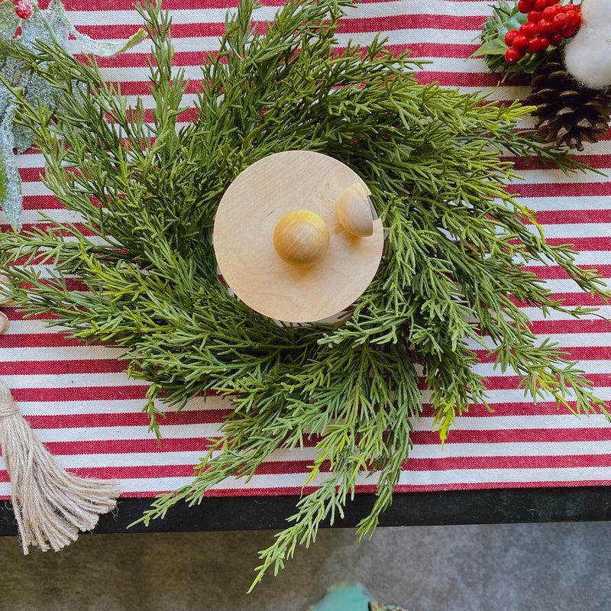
Question: how far is it the wooden bead at (x=301, y=237) to the light wood disc at (x=260, y=251)
Answer: about 42 millimeters

Question: What would you say the width of the wooden bead at (x=301, y=237) is?
Answer: about 33 millimeters

Question: Check whether the width of the light wood disc is under 250 millimeters. Answer yes or no.
Answer: yes

Question: Let me know the depth of the wooden bead at (x=301, y=237).
Answer: about 472 millimeters

Question: depth from camera for the light wood disc
Answer: about 504 millimeters

